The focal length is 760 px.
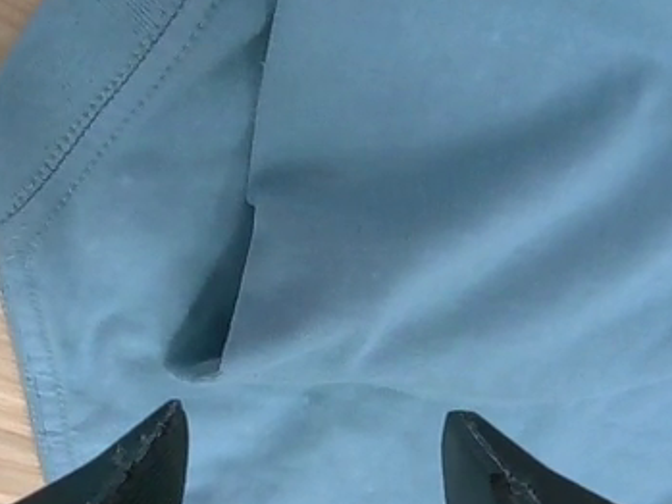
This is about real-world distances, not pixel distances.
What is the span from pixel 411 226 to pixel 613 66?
7.0 cm

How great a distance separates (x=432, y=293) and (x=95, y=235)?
8.5 centimetres

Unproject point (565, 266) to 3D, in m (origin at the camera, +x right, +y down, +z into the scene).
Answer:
(0.064, 0.004, 0.213)

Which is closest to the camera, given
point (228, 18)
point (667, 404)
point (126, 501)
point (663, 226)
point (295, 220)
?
point (126, 501)

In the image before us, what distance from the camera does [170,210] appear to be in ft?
0.613

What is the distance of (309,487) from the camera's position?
248 mm

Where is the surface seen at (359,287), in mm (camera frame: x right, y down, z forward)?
(6, 9, 188)

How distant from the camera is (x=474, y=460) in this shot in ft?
0.381

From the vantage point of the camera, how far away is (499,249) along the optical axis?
20.3 centimetres

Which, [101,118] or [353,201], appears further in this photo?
[353,201]

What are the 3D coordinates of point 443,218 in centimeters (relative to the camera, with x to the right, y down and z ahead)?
(2.8, -0.8, 19.7)

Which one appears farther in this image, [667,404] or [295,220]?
[667,404]

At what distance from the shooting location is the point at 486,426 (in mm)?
128

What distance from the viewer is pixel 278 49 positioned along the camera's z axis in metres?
0.173

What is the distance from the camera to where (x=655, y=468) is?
0.306 metres

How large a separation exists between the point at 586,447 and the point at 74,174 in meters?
0.213

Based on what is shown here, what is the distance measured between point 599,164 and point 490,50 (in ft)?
0.170

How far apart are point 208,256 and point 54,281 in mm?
38

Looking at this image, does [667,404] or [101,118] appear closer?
[101,118]

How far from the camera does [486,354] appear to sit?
0.683ft

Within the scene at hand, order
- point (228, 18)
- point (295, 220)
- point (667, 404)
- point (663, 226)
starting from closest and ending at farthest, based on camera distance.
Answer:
point (228, 18) < point (295, 220) < point (663, 226) < point (667, 404)

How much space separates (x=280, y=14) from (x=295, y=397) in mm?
113

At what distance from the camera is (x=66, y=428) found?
0.208 meters
